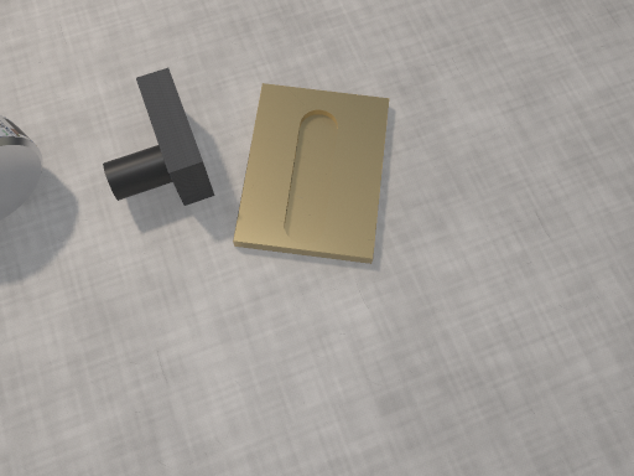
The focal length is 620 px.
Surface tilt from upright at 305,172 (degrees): 90
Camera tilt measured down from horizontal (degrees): 70
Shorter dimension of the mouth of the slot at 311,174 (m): 0.031
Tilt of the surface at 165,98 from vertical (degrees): 90
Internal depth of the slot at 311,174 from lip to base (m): 0.007
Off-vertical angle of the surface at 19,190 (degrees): 0
